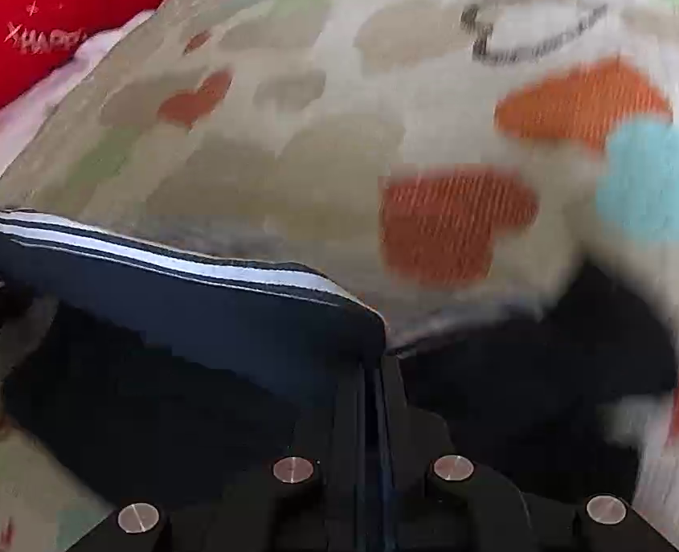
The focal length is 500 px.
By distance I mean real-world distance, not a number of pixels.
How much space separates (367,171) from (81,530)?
0.907 feet

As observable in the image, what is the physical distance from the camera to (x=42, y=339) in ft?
0.999

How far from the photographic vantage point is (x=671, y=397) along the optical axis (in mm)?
170

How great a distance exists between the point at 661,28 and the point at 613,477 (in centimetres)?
33.2

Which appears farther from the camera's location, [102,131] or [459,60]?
[102,131]

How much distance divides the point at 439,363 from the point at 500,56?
0.811ft

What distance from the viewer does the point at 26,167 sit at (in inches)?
19.91

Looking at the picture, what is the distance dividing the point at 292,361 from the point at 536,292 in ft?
0.441

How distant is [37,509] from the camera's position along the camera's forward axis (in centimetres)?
23.7

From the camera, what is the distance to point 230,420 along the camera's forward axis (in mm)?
229

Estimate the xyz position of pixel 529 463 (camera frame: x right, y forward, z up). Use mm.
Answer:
(75, 178, -76)

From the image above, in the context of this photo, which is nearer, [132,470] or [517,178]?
[132,470]

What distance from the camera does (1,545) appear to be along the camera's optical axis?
0.227 m

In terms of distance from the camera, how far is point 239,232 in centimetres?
31.2

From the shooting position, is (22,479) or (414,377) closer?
(414,377)

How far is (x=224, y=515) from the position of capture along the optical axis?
67 millimetres

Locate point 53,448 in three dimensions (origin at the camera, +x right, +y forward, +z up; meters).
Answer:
(-0.178, 0.257, -0.110)

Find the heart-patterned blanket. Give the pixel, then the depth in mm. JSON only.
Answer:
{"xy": [526, 66], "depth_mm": 313}
